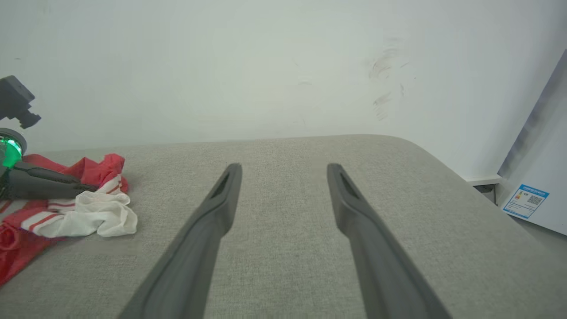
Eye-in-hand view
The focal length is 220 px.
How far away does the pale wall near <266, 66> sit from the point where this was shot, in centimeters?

Roughly 50.1 centimeters from the viewpoint.

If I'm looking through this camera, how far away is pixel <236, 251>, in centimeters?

20.0 centimeters.

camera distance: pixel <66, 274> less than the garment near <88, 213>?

Yep

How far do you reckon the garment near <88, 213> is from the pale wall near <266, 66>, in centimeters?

Somewhere around 42.7 centimeters.

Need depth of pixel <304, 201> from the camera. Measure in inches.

Depth: 10.1 inches.

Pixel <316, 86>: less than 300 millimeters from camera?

Nope

